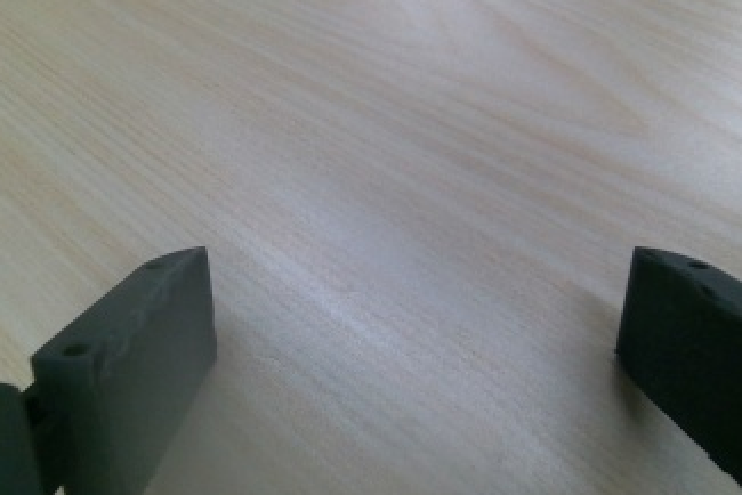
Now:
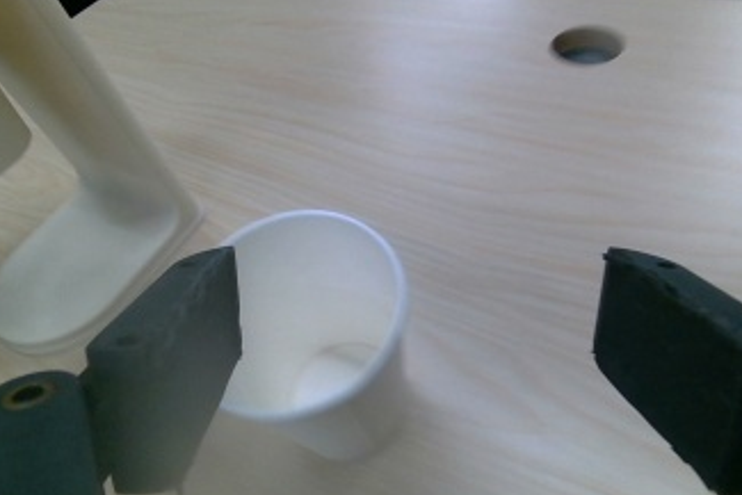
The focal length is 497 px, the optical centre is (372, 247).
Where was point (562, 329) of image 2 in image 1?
[677, 26]
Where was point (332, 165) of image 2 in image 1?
out of view
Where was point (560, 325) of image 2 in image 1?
[674, 21]
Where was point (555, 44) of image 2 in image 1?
out of view
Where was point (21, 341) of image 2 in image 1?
out of view
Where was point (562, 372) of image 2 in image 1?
[671, 74]
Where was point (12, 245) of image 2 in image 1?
out of view
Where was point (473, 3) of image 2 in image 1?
out of view
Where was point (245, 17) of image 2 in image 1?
out of view
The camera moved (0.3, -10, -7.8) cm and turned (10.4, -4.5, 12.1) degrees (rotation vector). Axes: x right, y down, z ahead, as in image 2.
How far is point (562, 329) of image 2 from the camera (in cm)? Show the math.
Match in image 1: (677, 26)
Lens distortion: small
Corrected for the turn = (677, 26) rotated by (-10.4, 4.5, -12.1) degrees = (665, 59)
Parallax in y = 59 - 329 = -270 px
Pixels from centre = 59 - 247 = -188 px
Depth = (focal length × move down - pixels from centre × move ahead) / parallax = (497 × (-10) - (-188) × (-7.8)) / (-270) = (-4970 - 1466.4) / (-270) = -6436.4 / (-270) = 23.8 cm
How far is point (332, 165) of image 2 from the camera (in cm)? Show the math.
Match in image 1: out of view, so can't triangulate
Depth ≈ 33.4 cm
